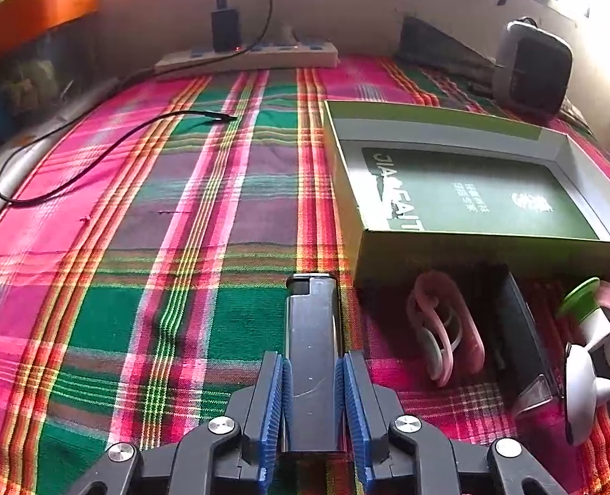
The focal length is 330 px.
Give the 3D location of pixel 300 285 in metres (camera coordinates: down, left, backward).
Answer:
(0.017, 0.002, -0.143)

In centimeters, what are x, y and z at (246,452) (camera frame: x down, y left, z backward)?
(4.8, 1.4, -6.7)

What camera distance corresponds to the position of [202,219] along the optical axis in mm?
187

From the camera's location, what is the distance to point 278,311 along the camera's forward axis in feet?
0.47

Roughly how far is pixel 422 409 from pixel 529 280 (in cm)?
10.1

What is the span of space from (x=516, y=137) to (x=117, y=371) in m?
0.34

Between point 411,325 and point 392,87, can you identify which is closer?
point 411,325

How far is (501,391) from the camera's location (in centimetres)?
11.6

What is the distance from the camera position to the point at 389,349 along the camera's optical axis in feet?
0.43

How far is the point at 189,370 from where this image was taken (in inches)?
4.86

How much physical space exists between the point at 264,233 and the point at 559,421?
0.18 meters

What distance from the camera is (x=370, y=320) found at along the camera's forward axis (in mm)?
142

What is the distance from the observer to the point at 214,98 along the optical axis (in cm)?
32.7

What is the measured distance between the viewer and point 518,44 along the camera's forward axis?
0.989 ft

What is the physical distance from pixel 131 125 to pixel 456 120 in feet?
0.99

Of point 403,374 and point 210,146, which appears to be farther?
point 210,146

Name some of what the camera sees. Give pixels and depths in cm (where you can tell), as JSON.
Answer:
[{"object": "pink clip", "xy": [445, 334], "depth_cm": 11.8}, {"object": "flat dark grey lighter-shaped case", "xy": [313, 340], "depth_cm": 12.5}, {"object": "dark slim case", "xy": [523, 340], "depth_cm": 10.8}, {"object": "thin black cable", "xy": [89, 166]}, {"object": "open green cardboard box", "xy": [482, 254], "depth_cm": 13.8}]

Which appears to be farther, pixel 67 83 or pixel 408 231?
pixel 67 83
